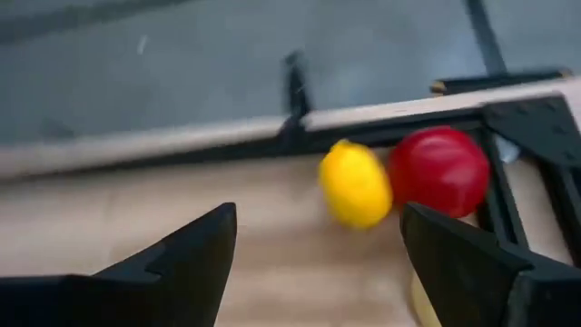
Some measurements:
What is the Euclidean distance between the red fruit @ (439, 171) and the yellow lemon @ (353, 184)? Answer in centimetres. Around 5.9 centimetres.
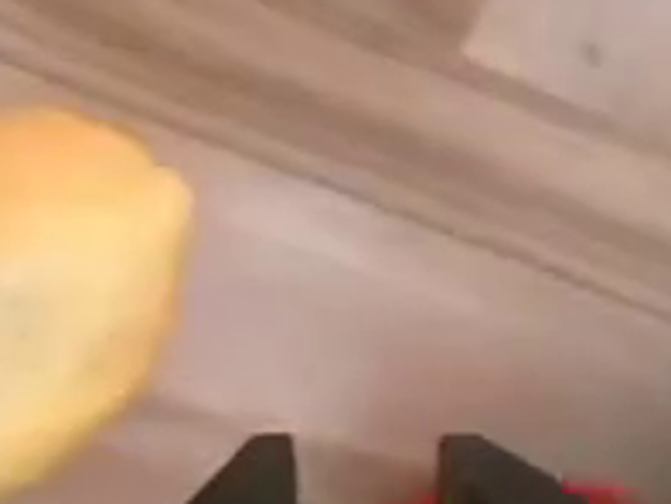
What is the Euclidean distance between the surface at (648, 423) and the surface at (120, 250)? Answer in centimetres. Around 12.7 centimetres.
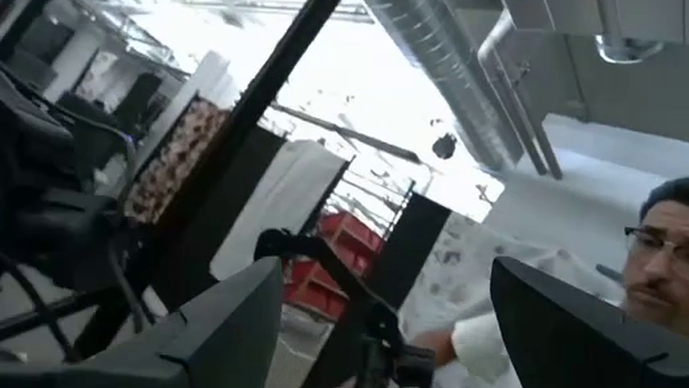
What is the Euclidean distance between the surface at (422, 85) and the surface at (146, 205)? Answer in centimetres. Around 269.4 centimetres.
